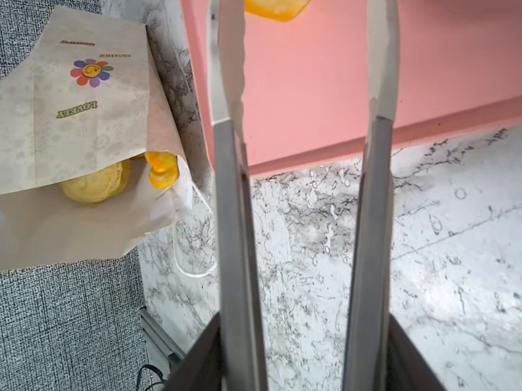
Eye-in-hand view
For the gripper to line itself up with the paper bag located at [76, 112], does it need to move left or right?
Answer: Left.
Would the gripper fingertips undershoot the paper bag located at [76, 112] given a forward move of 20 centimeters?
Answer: Yes.
